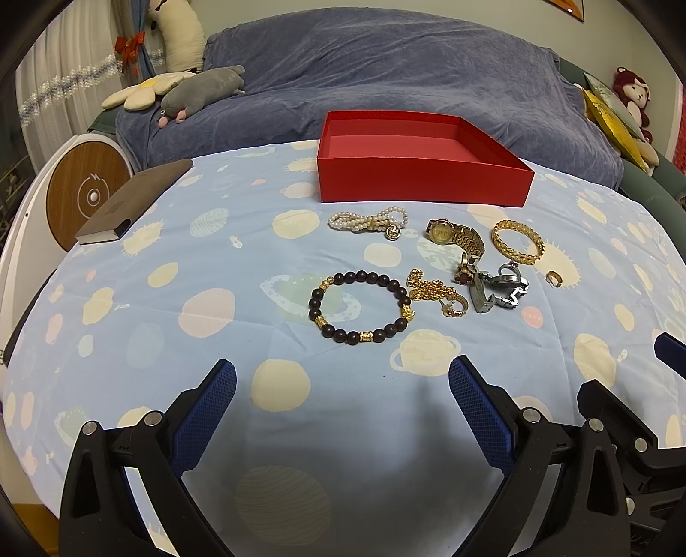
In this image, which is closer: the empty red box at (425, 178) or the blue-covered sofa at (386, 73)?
The empty red box.

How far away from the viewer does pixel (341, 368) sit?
Roughly 14.9cm.

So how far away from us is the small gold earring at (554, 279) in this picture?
Roughly 18.7cm.

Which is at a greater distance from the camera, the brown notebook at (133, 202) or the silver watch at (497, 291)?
The brown notebook.

